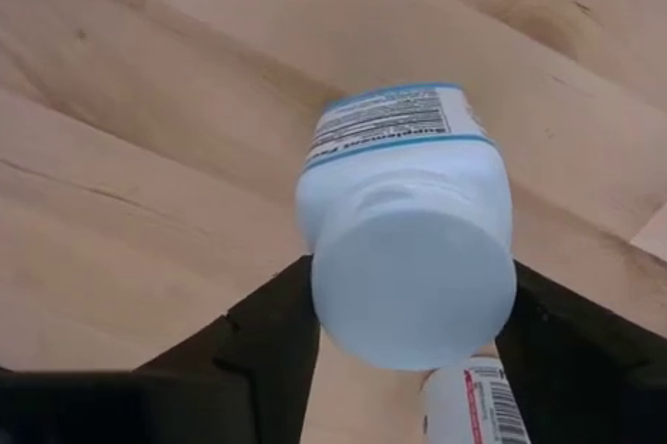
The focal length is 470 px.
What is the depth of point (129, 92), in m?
0.160
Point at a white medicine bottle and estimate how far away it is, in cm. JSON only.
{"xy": [410, 241], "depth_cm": 8.4}
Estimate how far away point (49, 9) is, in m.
0.149
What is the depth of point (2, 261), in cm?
19.8
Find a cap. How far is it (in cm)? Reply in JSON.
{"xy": [412, 291], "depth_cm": 8.6}
